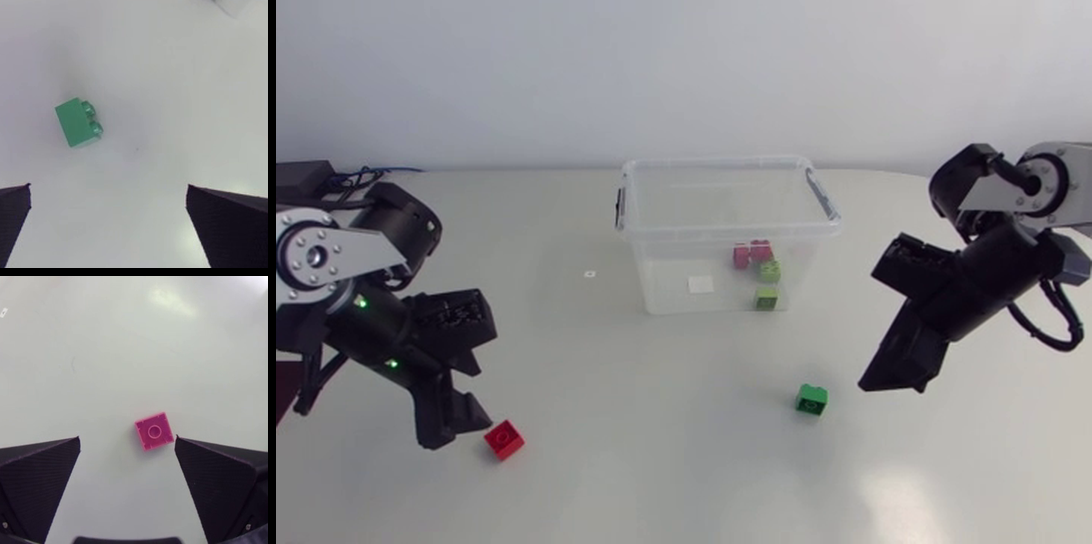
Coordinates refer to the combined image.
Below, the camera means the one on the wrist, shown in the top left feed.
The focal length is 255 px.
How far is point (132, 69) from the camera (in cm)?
20.7
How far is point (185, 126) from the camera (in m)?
0.198
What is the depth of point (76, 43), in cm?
21.4
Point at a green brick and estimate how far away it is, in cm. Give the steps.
Location: (77, 121)
Edge pixels: (70, 99), (87, 141)
Size in the image = √((87 - 70)² + (141 - 99)²) = 45 px
Physical size ≈ 3.3 cm
Distance = focal length × physical size / size in the image = 255 × 3.3 / 45 = 18.7 cm
